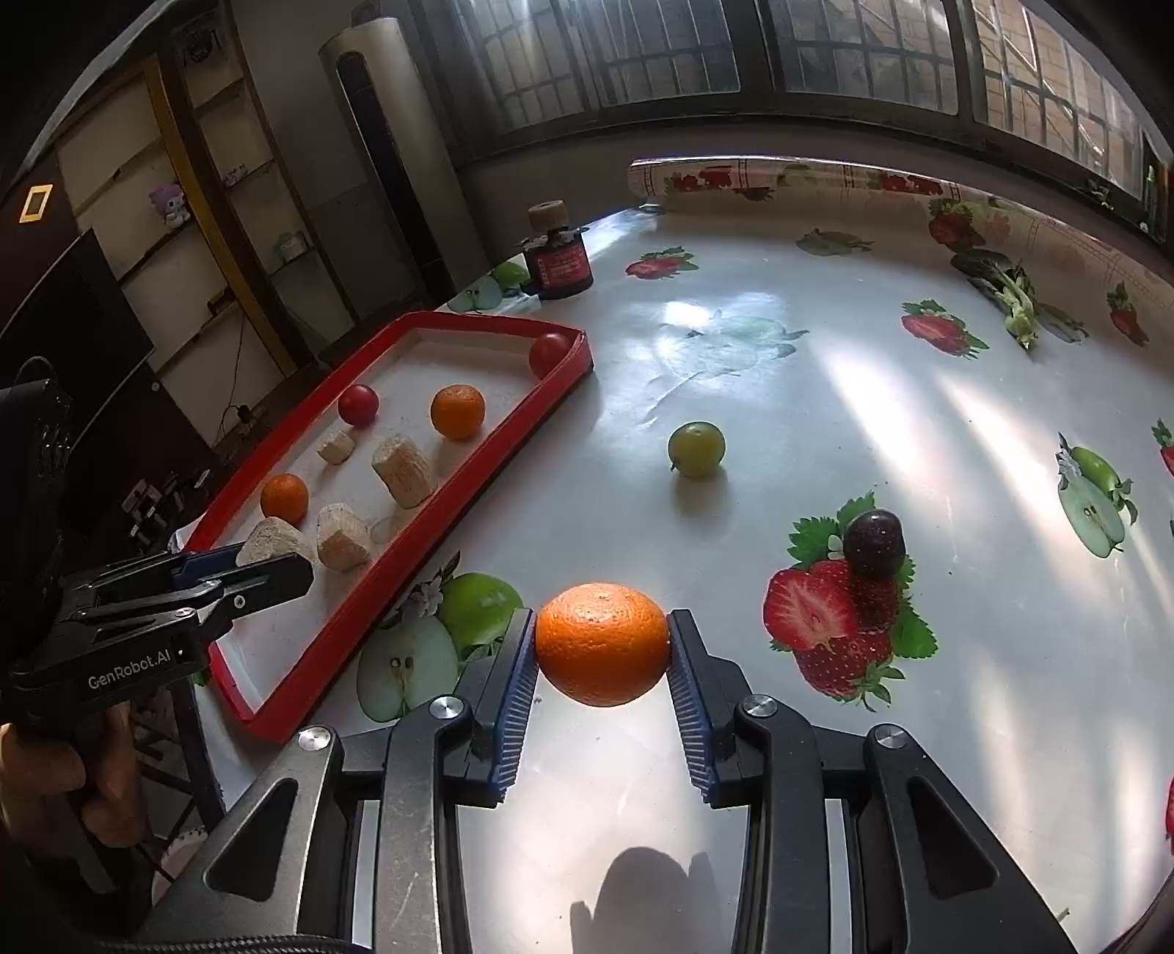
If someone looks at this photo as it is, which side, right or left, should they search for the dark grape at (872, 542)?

right

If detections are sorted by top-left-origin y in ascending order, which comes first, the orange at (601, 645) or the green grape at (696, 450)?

the green grape

